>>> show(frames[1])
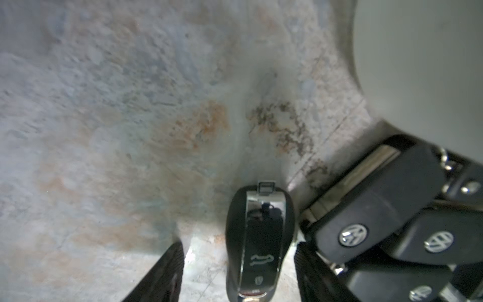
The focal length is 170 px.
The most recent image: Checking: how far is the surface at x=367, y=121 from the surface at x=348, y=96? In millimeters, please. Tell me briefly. Straight-line distance, the surface at x=367, y=121 to the surface at x=348, y=96: 15mm.
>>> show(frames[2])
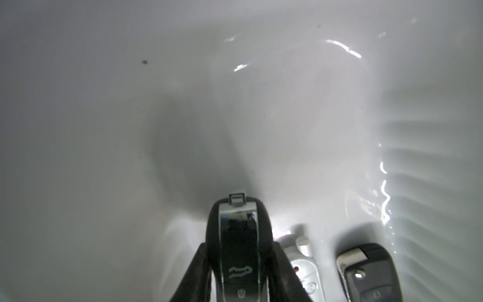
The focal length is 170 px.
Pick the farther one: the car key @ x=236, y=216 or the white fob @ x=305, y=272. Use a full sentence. Between the car key @ x=236, y=216 and the white fob @ x=305, y=272, the greater distance from the camera belongs to the white fob.
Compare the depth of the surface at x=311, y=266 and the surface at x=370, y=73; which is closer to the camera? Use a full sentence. Comparing the surface at x=311, y=266 and the surface at x=370, y=73, the smaller distance from the camera belongs to the surface at x=370, y=73.
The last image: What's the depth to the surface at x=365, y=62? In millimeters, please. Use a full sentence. From the lens, the surface at x=365, y=62 is about 75mm away.
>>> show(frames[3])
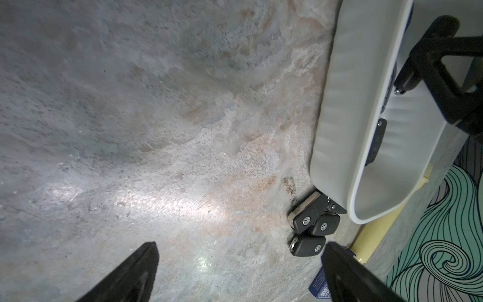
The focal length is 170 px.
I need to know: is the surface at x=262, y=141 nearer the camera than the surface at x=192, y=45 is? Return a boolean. false
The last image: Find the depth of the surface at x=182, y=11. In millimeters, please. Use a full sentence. From where the picture was taken, the surface at x=182, y=11 is about 113mm away.
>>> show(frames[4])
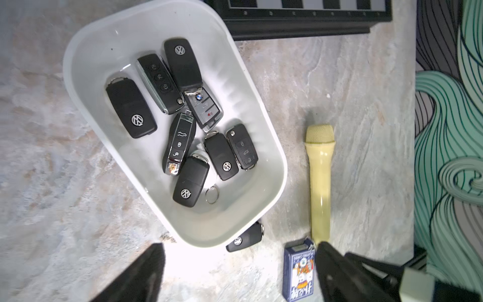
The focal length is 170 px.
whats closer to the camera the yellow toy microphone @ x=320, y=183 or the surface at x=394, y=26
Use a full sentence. For the yellow toy microphone @ x=320, y=183 versus the surface at x=394, y=26, closer to the camera is the yellow toy microphone @ x=320, y=183.
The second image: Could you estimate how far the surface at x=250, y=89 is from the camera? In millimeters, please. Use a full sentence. The depth of the surface at x=250, y=89 is 80mm.
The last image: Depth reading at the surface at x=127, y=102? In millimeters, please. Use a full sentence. The camera is separated from the surface at x=127, y=102 by 193mm.
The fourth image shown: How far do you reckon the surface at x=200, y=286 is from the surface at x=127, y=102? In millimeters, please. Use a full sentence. Between the surface at x=200, y=286 and the surface at x=127, y=102, the distance is 267mm.
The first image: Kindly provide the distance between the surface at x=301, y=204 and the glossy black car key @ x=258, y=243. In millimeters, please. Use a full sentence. As the crow flies, the surface at x=301, y=204 to the glossy black car key @ x=258, y=243 is 32mm.
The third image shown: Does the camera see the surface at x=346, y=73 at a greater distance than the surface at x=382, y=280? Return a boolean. false
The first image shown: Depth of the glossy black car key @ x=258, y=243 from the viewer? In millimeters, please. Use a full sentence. The range from the camera to the glossy black car key @ x=258, y=243 is 74mm.
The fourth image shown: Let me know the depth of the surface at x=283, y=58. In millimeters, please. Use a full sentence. The surface at x=283, y=58 is at a depth of 283mm.
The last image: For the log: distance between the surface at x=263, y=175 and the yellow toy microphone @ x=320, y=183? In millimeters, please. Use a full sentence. The distance separating the surface at x=263, y=175 and the yellow toy microphone @ x=320, y=183 is roughly 118mm.
